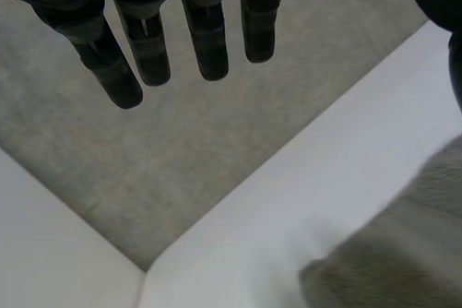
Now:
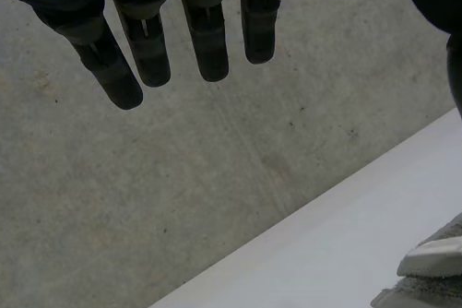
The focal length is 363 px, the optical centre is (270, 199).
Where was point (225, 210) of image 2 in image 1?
[319, 60]
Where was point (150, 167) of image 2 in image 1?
[233, 19]
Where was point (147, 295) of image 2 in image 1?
[252, 161]
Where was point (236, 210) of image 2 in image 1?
[331, 58]
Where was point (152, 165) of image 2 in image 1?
[235, 17]
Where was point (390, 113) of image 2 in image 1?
out of view
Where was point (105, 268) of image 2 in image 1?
[207, 138]
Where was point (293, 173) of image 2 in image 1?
[391, 5]
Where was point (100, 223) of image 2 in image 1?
[193, 91]
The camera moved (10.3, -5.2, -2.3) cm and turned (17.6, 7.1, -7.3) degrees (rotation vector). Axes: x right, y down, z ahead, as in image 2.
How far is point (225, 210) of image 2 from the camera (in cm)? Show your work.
Match in image 1: (319, 60)
Lens distortion: small
Corrected for the turn = (319, 60) rotated by (-17.6, -7.1, 7.3) degrees = (281, 182)
Parallax in x = 281 - 225 = 56 px
Pixels from centre = 281 - 270 = 11 px
Depth = (focal length * move right - pixels from centre * move ahead) / parallax = (363 * 10.3 - 11 * (-2.3)) / 56 = (3738.9 - (-25.3)) / 56 = 3764.2 / 56 = 67.2 cm
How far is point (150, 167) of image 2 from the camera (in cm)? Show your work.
Match in image 1: (233, 19)
Lens distortion: small
Corrected for the turn = (233, 19) rotated by (-17.6, -7.1, 7.3) degrees = (207, 135)
Parallax in x = 207 - 150 = 57 px
Pixels from centre = 207 - 270 = -63 px
Depth = (focal length * move right - pixels from centre * move ahead) / parallax = (363 * 10.3 - (-63) * (-2.3)) / 57 = (3738.9 - 144.9) / 57 = 3594 / 57 = 63.1 cm
